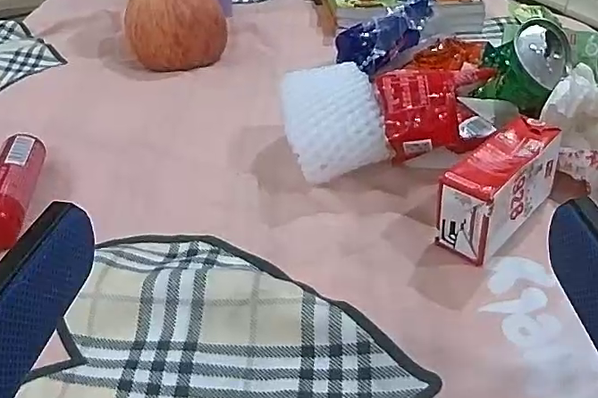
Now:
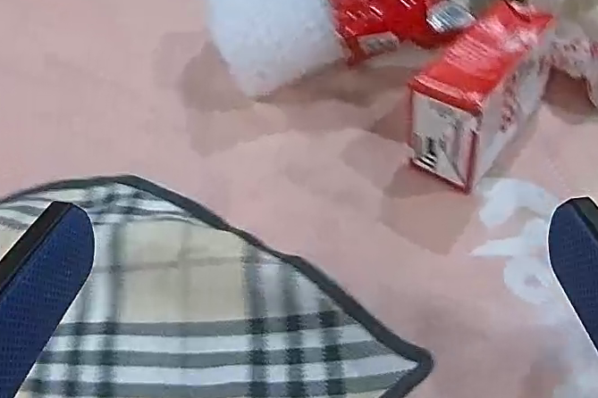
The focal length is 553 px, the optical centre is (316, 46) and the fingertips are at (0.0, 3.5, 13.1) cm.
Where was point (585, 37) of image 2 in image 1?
[588, 147]
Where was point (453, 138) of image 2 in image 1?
[470, 221]
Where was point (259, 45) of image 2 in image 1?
[321, 143]
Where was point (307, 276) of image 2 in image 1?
[350, 316]
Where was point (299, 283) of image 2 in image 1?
[344, 320]
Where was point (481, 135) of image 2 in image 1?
[492, 219]
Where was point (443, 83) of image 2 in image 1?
[465, 179]
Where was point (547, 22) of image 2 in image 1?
[555, 135]
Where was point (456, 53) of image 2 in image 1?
[477, 156]
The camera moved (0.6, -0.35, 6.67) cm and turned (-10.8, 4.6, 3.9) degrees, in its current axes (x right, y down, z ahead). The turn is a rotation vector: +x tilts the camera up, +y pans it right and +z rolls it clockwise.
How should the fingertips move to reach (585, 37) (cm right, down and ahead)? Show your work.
Match in image 1: (588, 147)
Lens distortion: too large to triangulate
Depth ≈ 25.7 cm
Right of the camera ≈ 13.6 cm
Down from the camera ≈ -0.4 cm
Offset = (right, down, depth) - fingertips = (13.6, -0.4, 25.7) - (0.0, 3.5, 13.1) = (13.6, -3.9, 12.6) cm
Would the fingertips close on that exact spot? no
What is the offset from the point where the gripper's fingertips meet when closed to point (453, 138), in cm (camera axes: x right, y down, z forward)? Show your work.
Match in image 1: (470, 221)
Lens distortion: too large to triangulate
Depth ≈ 21.0 cm
Right of the camera ≈ 5.4 cm
Down from the camera ≈ 3.6 cm
Offset = (right, down, depth) - fingertips = (5.4, 3.6, 21.0) - (0.0, 3.5, 13.1) = (5.4, 0.1, 7.9) cm
Would the fingertips close on that exact spot? no
